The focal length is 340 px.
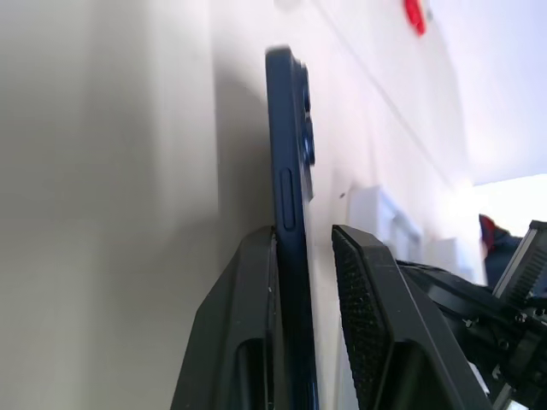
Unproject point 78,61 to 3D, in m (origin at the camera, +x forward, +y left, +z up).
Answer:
(0.089, 0.052, 0.039)

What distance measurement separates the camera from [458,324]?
6.41 inches

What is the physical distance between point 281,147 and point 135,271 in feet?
0.173

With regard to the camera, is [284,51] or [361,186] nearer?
[284,51]

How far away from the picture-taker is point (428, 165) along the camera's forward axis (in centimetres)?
41.6

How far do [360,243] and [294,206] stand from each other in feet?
0.070

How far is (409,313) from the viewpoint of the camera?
0.063 meters

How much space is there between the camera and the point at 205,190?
0.115 meters

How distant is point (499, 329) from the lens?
16.7 centimetres

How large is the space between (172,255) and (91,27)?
0.069m

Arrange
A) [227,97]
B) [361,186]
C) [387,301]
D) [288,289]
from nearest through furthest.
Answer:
[387,301] < [288,289] < [227,97] < [361,186]

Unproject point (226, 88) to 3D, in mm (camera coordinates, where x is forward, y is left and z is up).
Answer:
(133, 19, 47)

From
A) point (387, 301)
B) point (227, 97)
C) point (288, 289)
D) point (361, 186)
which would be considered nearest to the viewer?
point (387, 301)

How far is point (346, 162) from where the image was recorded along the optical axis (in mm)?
222

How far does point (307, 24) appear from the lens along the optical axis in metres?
0.208

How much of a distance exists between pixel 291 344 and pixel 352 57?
23.7 centimetres

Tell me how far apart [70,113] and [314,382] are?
0.096m

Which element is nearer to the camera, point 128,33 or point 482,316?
point 128,33

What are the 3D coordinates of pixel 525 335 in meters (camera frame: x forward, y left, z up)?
(0.167, -0.126, -0.065)

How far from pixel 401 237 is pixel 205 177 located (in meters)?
0.197

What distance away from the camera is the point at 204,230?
0.111 metres

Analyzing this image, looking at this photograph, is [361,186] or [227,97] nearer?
[227,97]

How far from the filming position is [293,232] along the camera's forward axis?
9.3cm
